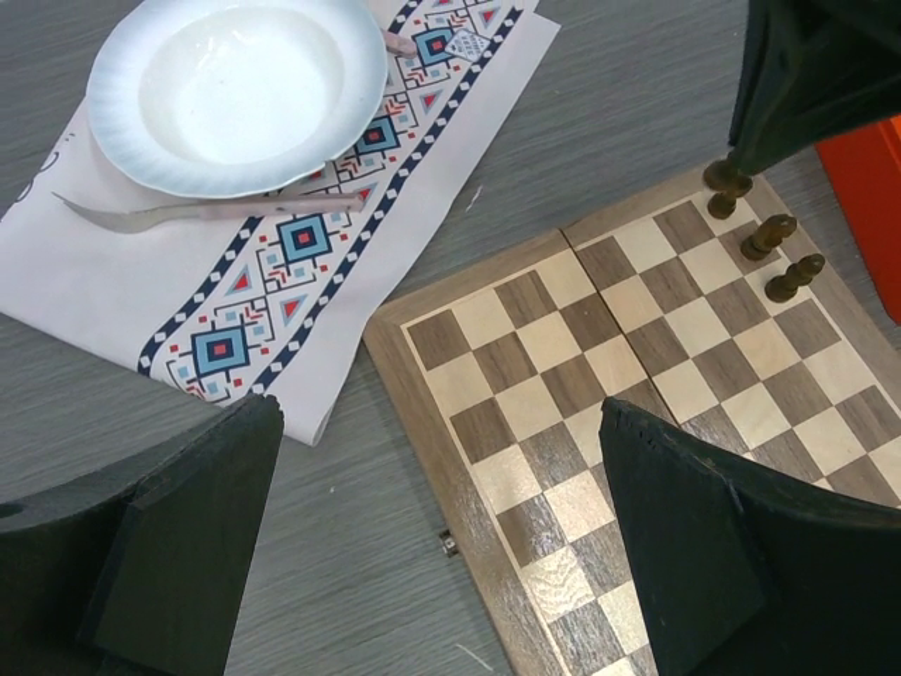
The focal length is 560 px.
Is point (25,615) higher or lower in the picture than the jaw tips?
In the picture, point (25,615) appears lower than the jaw tips.
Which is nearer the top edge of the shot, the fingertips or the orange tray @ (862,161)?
The orange tray @ (862,161) is nearer the top of the shot than the fingertips.
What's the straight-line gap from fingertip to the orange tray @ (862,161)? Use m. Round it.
My estimate: 0.37 metres.
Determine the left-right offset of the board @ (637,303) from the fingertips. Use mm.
119 millimetres to the right or so.
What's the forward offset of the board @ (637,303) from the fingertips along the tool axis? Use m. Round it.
0.15 metres in the pointing direction.
